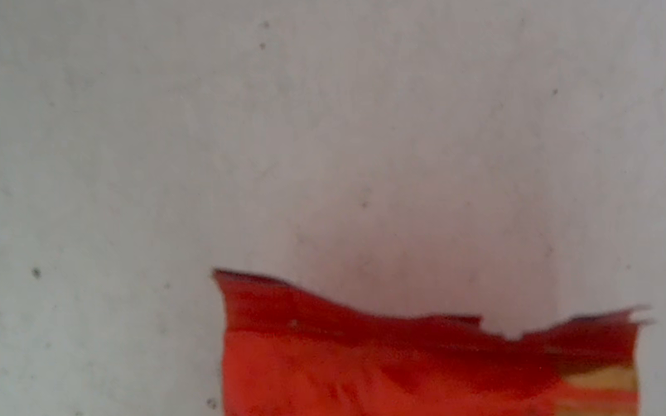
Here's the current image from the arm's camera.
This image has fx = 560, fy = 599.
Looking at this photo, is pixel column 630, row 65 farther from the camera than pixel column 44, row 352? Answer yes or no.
no

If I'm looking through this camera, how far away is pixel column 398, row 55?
around 77 millimetres

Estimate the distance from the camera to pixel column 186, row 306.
around 91 millimetres

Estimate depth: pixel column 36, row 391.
around 97 millimetres

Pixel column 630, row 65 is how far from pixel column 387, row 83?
around 34 millimetres

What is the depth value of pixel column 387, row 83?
around 79 millimetres

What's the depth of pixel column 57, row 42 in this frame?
around 83 millimetres

